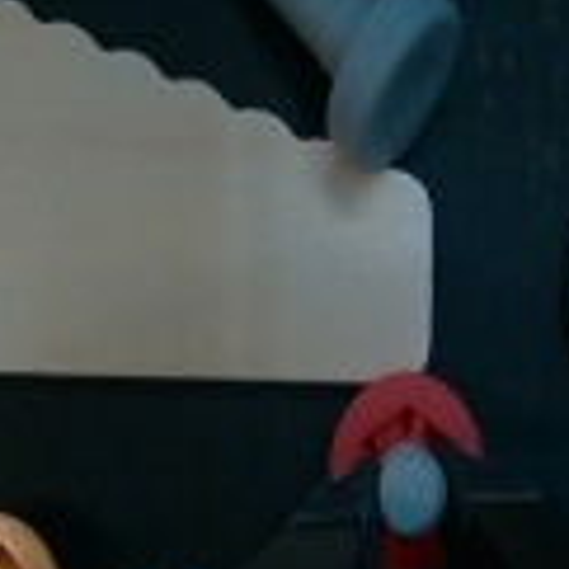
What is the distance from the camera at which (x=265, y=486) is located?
0.168 meters

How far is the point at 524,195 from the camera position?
0.169 meters

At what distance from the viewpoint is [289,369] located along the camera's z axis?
0.546ft

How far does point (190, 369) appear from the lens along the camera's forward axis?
168mm

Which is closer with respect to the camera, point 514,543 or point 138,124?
point 514,543

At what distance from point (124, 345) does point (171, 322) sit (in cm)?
1.1

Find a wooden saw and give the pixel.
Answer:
(148, 199)

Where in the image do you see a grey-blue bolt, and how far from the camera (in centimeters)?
(345, 11), 15.2 centimeters

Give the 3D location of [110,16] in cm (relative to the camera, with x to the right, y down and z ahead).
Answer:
(-3.9, -4.6, 18.2)

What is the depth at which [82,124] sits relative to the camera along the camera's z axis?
0.176 m

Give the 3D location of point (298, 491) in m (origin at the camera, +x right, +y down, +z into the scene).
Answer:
(0.003, 0.036, 0.167)

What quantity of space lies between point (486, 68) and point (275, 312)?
0.215ft

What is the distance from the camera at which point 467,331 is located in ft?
0.549

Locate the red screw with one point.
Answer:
(397, 439)

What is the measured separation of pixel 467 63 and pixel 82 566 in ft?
0.408

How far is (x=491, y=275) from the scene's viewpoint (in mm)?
168

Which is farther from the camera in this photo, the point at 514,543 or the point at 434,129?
the point at 434,129

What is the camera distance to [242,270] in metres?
0.169

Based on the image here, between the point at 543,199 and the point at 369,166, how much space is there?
0.139ft
